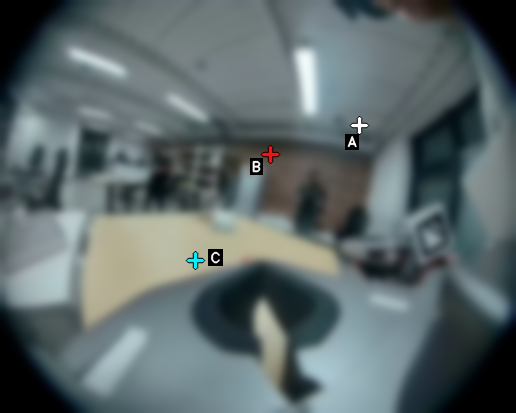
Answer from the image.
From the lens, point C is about 1.2 feet away.
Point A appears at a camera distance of 6.1 feet.
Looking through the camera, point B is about 10.6 feet away.
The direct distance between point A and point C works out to 10.8 feet.
